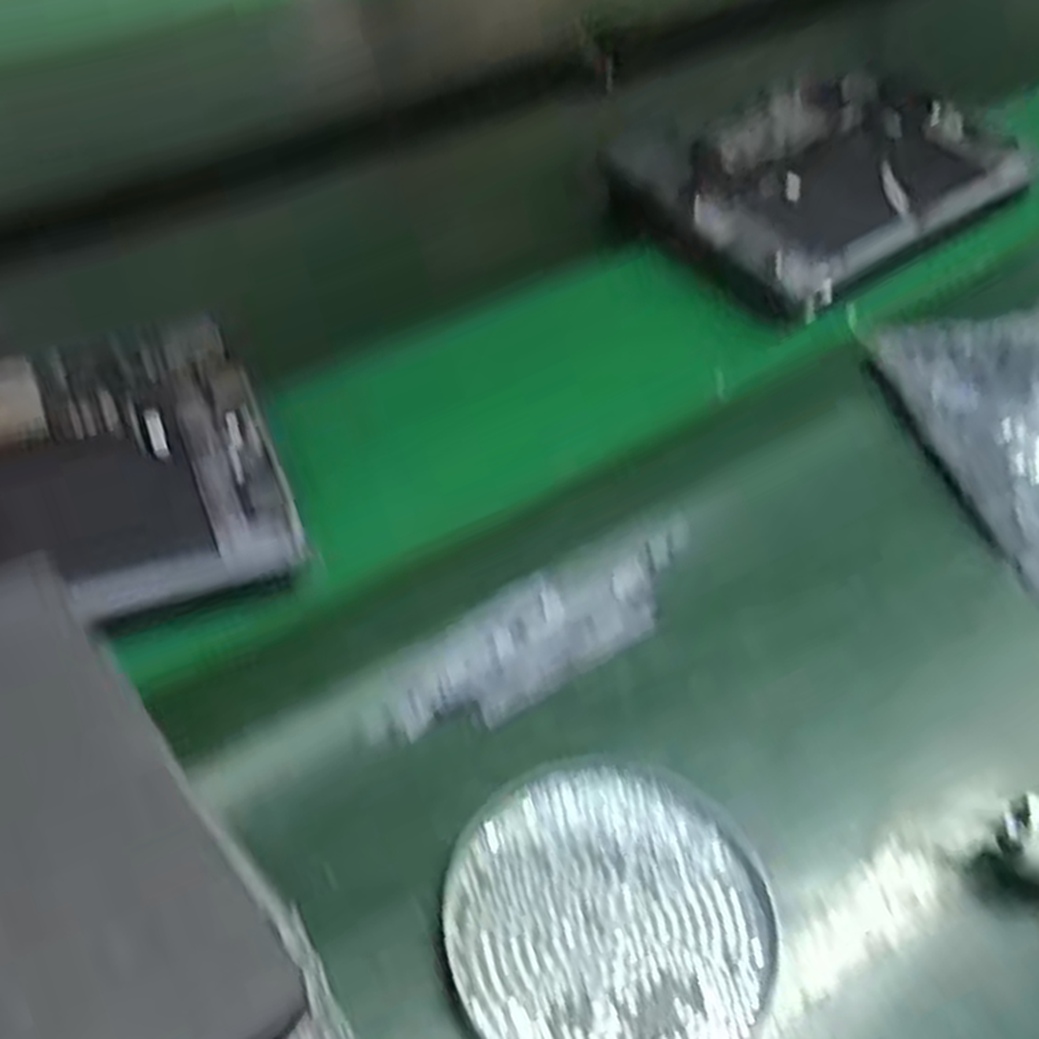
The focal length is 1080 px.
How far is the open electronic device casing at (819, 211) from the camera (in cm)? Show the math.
Edge pixels: (604, 153), (1035, 172)
Real size ≈ 26.5 cm
Size in the image = √((1035 − 604)² + (172 − 153)²) = 431 px
Depth = focal length × real size ÷ size in the image = 1080 × 26.5 ÷ 431 = 66.4 cm
